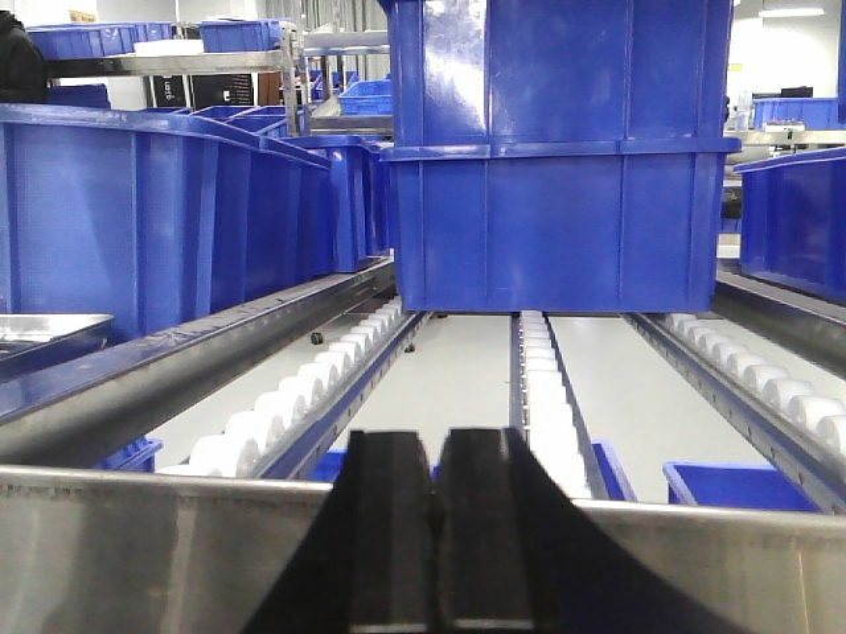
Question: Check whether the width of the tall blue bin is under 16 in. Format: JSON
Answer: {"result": true}

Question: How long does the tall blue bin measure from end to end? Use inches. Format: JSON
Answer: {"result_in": 13.0}

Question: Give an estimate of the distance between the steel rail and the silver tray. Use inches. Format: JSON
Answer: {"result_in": 13.4}

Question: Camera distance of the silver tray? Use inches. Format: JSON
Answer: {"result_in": 18.0}

